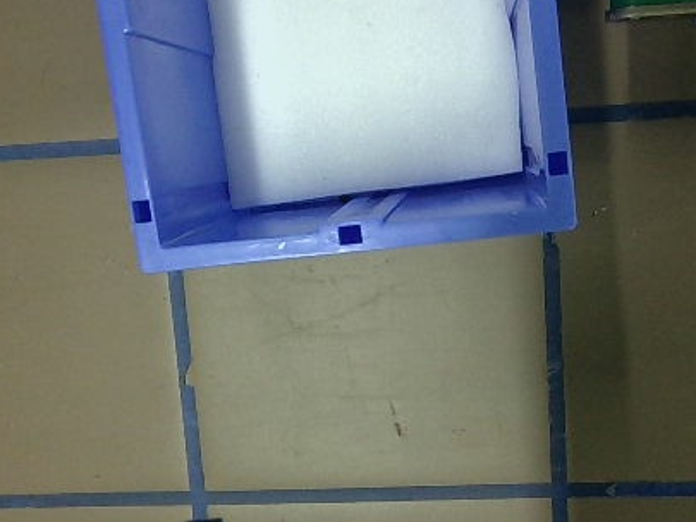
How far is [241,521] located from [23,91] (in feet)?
1.081

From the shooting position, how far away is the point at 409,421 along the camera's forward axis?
0.537 meters

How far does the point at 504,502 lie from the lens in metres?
0.535

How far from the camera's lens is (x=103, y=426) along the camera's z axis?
577 mm

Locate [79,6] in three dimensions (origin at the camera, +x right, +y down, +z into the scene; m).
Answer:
(-0.172, -0.165, 0.524)

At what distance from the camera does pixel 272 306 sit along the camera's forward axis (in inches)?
21.20

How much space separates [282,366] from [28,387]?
0.186 m

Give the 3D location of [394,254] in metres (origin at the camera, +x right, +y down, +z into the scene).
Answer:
(0.030, -0.004, 0.517)

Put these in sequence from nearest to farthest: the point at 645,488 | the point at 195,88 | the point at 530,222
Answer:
1. the point at 530,222
2. the point at 195,88
3. the point at 645,488

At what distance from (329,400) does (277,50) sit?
23.3 cm

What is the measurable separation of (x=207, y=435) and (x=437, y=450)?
16.1cm

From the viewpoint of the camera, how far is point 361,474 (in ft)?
1.804

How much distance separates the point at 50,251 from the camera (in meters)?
0.559

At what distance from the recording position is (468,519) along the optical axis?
1.779 ft

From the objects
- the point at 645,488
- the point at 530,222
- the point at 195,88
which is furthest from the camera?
the point at 645,488

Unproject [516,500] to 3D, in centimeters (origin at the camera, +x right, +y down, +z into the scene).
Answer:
(11.4, 16.2, 53.4)

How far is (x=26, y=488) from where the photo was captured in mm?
597

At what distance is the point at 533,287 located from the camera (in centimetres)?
50.5

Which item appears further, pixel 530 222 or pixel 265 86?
pixel 265 86

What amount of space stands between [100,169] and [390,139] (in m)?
0.205

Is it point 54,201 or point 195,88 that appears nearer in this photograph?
point 195,88

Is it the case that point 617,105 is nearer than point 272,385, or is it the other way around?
point 617,105

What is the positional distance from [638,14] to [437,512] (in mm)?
345
